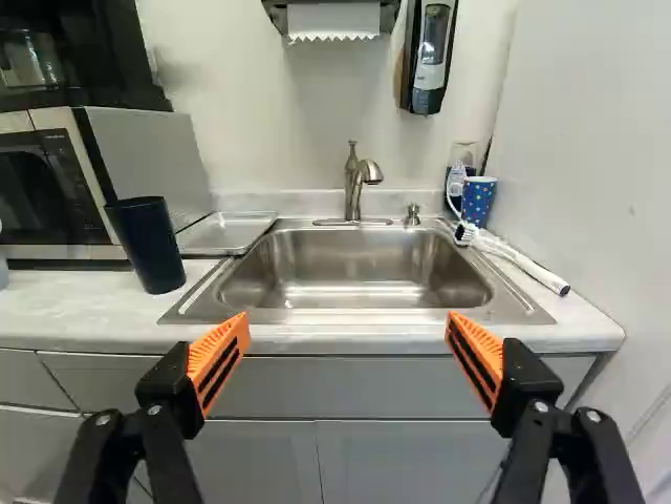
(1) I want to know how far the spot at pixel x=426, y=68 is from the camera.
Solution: 64.6 cm.
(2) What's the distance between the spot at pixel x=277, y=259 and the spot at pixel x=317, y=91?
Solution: 52.6 cm.
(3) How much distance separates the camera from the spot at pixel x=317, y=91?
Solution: 75.5 cm.
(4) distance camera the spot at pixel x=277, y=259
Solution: 78.8 cm.
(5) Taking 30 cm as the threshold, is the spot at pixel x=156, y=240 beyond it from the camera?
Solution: Yes.
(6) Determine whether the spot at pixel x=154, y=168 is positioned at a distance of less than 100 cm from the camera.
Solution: Yes.
